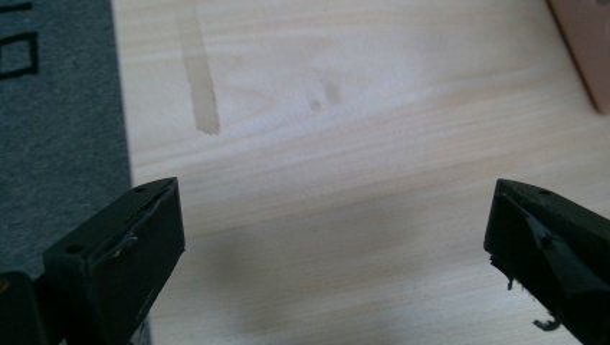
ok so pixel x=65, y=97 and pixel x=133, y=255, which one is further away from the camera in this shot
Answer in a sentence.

I'd go with pixel x=65, y=97.

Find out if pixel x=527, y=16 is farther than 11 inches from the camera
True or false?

False.

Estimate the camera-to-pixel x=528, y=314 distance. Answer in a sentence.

The camera is 5 inches from pixel x=528, y=314.

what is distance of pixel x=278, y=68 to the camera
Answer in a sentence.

I'd say 5 inches.

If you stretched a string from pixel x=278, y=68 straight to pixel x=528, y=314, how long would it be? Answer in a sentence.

My estimate is 6 inches.

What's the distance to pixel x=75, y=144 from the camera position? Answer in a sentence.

The camera is 30 inches from pixel x=75, y=144.

